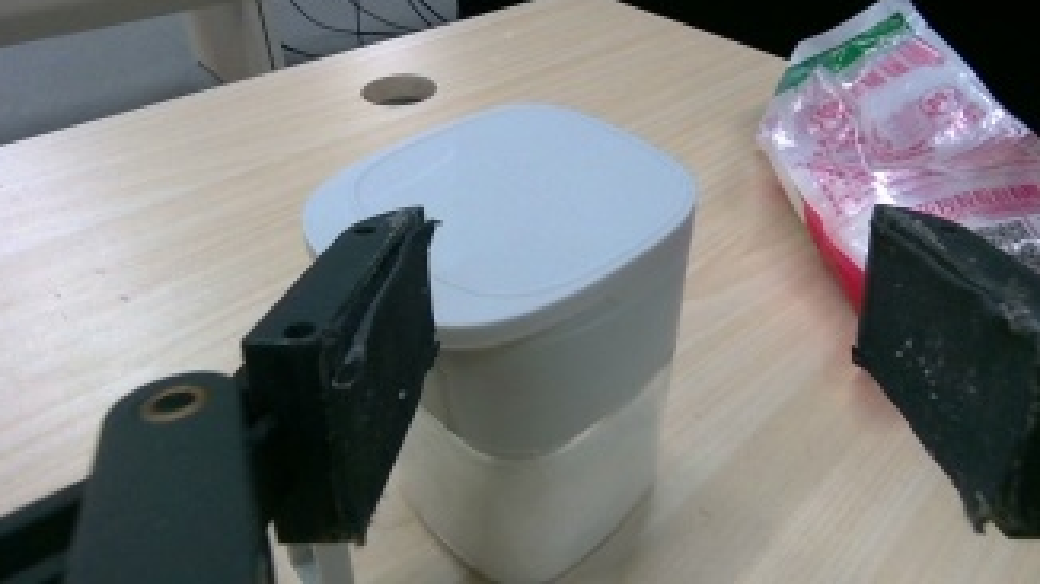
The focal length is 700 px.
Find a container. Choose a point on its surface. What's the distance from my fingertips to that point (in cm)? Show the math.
Where the fingertips would meet: pixel (652, 247), depth ~ 11.4 cm
Container: pixel (515, 298), depth ~ 13.7 cm
Ahead = object depth - fingertip depth = 13.7 - 11.4 = 2.3 cm
Right of the fingertips ~ -2.5 cm
Down from the fingertips ~ 1.2 cm
Straight-line distance = sqrt(ahead**2 + right**2 + down**2) = sqrt(2.3**2 + (-2.5)**2 + 1.2**2) = 3.6 cm
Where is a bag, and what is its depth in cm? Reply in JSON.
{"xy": [917, 145], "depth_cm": 34.0}
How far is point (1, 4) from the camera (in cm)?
129.0
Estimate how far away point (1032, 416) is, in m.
0.07
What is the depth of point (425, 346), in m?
0.10
